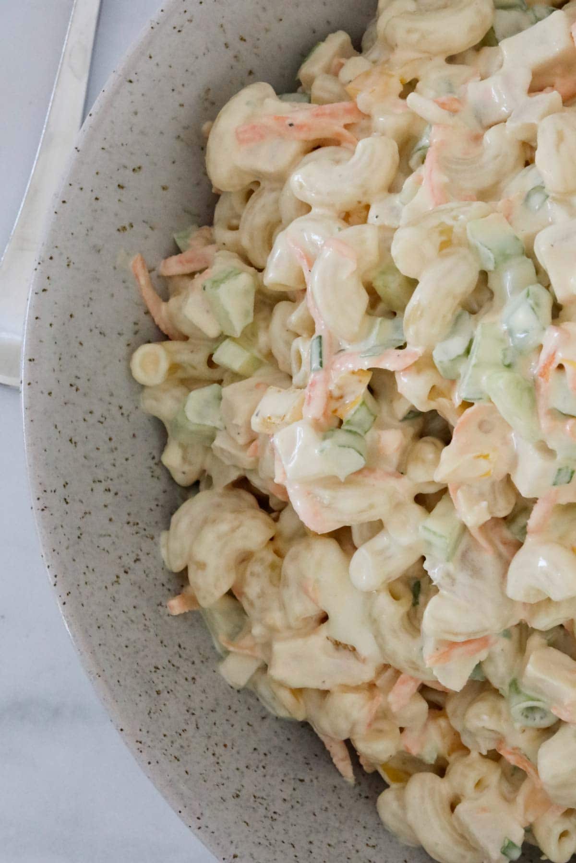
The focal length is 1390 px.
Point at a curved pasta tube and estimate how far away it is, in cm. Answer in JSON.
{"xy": [215, 539], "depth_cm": 28.9}
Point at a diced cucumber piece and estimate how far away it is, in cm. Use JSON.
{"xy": [482, 361], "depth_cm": 25.4}
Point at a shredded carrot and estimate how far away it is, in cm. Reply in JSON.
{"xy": [305, 124], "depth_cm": 28.8}
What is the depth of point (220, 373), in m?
0.30
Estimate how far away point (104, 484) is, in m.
0.29
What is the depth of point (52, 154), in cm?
34.3
